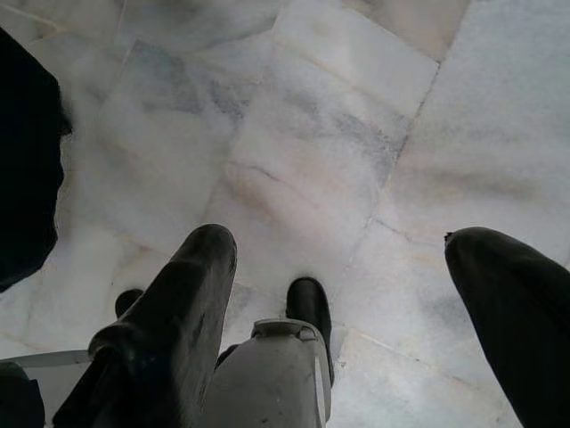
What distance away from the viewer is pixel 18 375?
0.301 m

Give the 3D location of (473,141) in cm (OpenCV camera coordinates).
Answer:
(31.0, -11.1, 58.9)

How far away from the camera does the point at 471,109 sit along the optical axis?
591mm

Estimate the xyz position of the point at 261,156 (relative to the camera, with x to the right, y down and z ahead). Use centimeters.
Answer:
(-4.3, -9.0, 61.8)

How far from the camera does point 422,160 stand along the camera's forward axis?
1.953 ft

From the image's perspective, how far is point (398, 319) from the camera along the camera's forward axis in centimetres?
58.9

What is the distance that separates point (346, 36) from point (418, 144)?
0.225 metres

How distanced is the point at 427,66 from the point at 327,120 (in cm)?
19.0

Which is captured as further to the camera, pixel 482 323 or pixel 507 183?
pixel 507 183

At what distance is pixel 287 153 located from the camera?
24.20 inches

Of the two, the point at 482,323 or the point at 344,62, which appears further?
the point at 344,62

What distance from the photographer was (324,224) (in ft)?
1.988

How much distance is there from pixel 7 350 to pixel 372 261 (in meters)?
0.670

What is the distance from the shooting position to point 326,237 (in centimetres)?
60.5

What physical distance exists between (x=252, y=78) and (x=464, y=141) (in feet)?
1.232

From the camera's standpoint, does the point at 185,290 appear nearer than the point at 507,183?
Yes

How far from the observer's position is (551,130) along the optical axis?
1.901 ft

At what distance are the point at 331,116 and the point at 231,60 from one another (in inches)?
8.08

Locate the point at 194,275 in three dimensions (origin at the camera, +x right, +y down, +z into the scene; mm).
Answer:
(-19, 14, 73)

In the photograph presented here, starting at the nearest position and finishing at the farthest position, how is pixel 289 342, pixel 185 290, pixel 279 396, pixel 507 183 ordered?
pixel 185 290 < pixel 279 396 < pixel 289 342 < pixel 507 183

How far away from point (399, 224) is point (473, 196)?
12.8 centimetres

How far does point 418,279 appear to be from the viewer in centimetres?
58.9

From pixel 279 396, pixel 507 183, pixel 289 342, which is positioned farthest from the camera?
pixel 507 183
